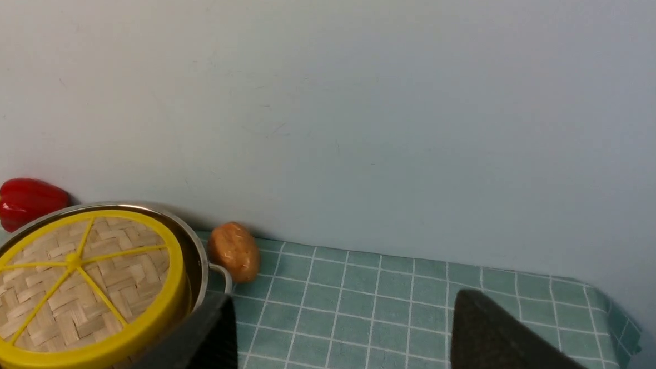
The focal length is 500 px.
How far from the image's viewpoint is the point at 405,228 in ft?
2.251

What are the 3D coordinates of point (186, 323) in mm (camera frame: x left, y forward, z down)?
(28, 98, 27)

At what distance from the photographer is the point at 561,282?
705 mm

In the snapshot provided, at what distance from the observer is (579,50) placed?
47.9 cm

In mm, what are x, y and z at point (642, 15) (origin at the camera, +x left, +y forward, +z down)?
(-276, 447, -148)

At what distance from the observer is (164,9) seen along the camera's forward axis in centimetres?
52.0

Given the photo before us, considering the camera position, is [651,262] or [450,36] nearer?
[450,36]

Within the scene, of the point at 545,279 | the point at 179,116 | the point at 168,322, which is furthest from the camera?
the point at 545,279

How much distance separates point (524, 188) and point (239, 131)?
0.350m

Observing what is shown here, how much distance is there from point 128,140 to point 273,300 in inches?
11.08

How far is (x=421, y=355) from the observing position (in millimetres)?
616

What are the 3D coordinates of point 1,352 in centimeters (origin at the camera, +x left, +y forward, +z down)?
(32.5, 49.9, 16.7)

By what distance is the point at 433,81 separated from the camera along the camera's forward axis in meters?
0.526

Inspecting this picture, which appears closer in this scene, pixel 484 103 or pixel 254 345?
pixel 484 103

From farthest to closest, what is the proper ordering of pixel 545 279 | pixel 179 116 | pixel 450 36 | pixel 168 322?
pixel 545 279, pixel 179 116, pixel 168 322, pixel 450 36

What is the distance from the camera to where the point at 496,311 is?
101 mm

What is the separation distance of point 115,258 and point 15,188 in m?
0.239

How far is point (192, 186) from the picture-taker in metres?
0.697

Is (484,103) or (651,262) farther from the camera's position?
(651,262)

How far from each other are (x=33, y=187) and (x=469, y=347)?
2.433 feet

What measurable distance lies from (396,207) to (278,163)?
0.539ft

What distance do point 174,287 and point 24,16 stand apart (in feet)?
1.098

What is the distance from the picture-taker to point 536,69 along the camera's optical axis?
0.499 metres
